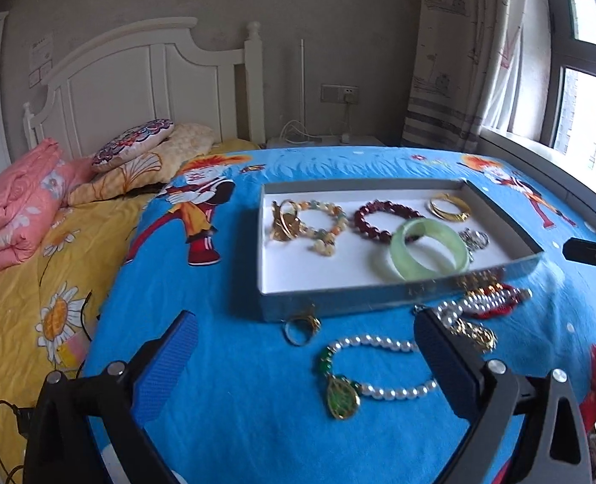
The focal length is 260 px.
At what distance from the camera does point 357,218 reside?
27.2 centimetres

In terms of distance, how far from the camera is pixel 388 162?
1.468 feet

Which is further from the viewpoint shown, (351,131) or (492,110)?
(351,131)

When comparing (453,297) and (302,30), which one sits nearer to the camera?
(453,297)

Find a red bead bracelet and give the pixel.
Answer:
[387,207]

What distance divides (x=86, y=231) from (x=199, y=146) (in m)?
0.516

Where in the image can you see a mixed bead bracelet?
(324, 232)

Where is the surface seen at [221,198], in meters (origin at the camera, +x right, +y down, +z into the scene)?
(-0.102, -0.057, 0.338)

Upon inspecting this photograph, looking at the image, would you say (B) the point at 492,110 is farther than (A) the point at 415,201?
Yes

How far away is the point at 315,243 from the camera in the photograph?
242mm

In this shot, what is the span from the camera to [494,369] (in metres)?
0.057

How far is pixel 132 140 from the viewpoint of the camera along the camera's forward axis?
74.3 centimetres

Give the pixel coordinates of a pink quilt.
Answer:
[13,214]

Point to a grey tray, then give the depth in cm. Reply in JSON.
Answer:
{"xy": [392, 297], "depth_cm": 18.1}

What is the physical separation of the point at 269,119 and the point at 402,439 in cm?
120.5

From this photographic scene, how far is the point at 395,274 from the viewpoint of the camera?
0.711 feet

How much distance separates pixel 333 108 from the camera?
3.573ft

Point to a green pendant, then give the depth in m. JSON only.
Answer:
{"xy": [342, 398], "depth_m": 0.135}

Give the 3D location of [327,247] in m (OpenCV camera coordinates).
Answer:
(0.027, 0.005, 0.237)

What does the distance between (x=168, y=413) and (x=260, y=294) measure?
0.102m

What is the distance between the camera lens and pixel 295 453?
0.110m

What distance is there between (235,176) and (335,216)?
0.634 feet

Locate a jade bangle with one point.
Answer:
(428,249)
